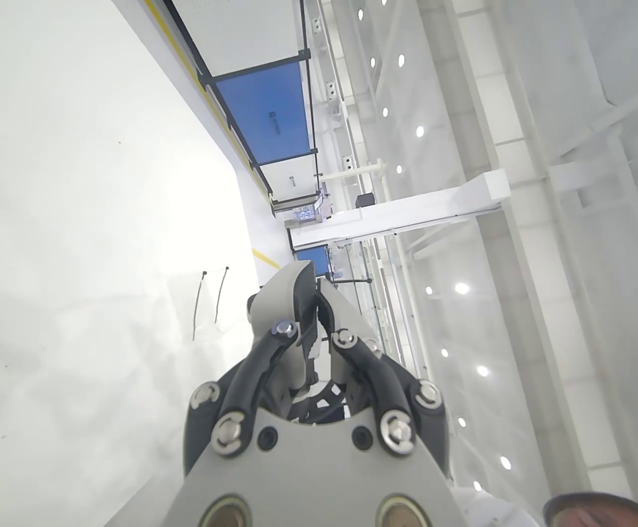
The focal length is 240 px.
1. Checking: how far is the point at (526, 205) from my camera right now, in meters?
3.800 metres
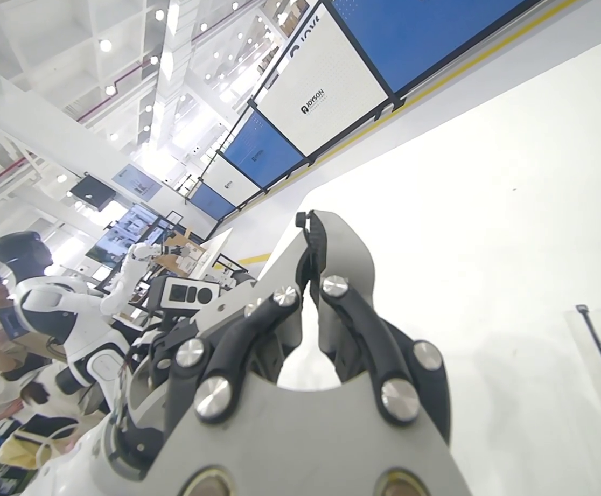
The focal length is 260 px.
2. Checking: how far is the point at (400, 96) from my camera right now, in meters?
2.066 metres
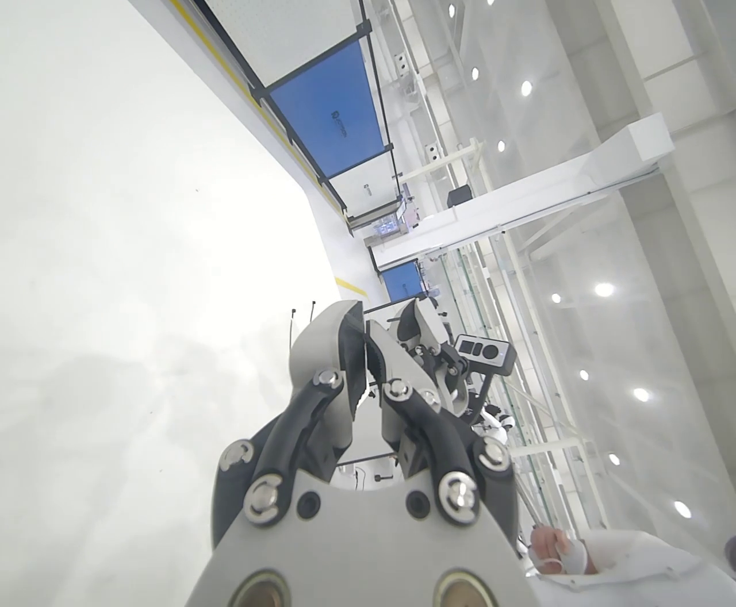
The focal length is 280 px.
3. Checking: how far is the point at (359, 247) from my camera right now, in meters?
3.870 metres
